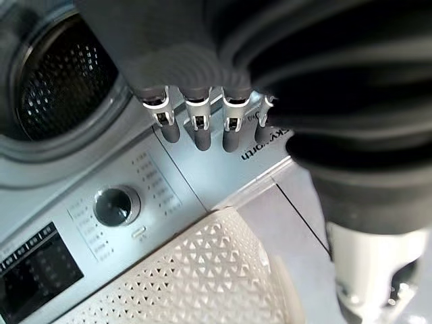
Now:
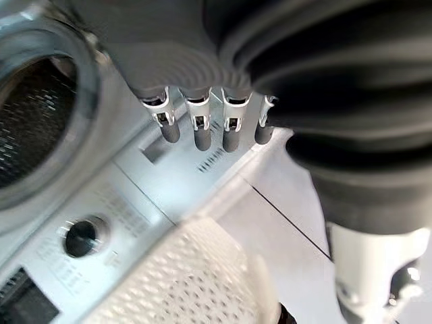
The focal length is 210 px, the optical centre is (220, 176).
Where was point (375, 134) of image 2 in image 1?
on the gripper
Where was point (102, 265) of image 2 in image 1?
[129, 237]
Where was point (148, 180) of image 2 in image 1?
[187, 158]
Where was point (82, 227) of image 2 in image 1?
[113, 195]
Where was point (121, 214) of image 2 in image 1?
[155, 189]
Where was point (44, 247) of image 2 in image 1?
[75, 207]
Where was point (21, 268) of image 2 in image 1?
[50, 224]
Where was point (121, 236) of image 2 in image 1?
[152, 212]
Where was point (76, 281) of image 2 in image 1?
[102, 248]
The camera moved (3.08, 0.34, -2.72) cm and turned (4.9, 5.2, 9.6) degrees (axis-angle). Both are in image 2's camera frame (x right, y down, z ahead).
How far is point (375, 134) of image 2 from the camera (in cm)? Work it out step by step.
Same point in image 1: it moves with the camera, so can't triangulate
Depth ≈ 4.6 cm
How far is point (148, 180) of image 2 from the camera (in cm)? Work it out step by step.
Same point in image 1: (187, 158)
Lens distortion: small
With the camera's turn undone = (187, 158) rotated by (-4.9, -5.2, -9.6) degrees = (166, 183)
Parallax in x = 166 − 148 = 18 px
Pixels from centre = 166 − 220 = -54 px
Depth = (focal length × move right − pixels from centre × move ahead) ÷ parallax = (210 × 3.08 − (-54) × (-2.72)) ÷ 18 = (646.8 − 146.88) ÷ 18 = 499.92 ÷ 18 = 27.8 cm
